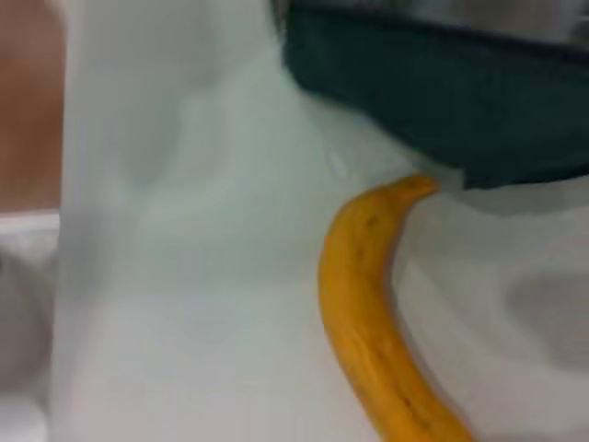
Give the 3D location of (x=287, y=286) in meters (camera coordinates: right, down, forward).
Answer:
(-0.008, 0.039, 0.336)

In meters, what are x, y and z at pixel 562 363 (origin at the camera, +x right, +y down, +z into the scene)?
(0.139, 0.075, 0.299)

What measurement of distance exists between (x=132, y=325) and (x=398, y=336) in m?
0.159

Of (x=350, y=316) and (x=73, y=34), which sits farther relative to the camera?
(x=73, y=34)

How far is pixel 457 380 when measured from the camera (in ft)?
0.992

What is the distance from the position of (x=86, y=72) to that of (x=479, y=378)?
31.9 cm

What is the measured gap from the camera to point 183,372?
0.328 metres

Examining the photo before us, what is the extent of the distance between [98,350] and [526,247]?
0.256m

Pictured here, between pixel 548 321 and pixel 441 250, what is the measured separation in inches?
2.66

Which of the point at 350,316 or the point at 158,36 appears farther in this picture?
the point at 158,36

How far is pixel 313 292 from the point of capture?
33.4cm

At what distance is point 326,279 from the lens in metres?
0.307

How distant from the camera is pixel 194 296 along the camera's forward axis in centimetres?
33.9

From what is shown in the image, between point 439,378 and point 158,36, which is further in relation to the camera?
point 158,36

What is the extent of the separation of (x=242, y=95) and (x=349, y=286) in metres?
0.156

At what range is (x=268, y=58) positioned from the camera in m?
0.380

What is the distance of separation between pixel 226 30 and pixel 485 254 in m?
0.228

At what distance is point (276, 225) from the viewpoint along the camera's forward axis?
0.347 meters

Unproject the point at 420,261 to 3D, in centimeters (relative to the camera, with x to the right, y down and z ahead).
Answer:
(6.9, 2.3, 32.1)

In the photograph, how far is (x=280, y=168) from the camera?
0.358 meters

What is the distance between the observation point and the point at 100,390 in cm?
32.8
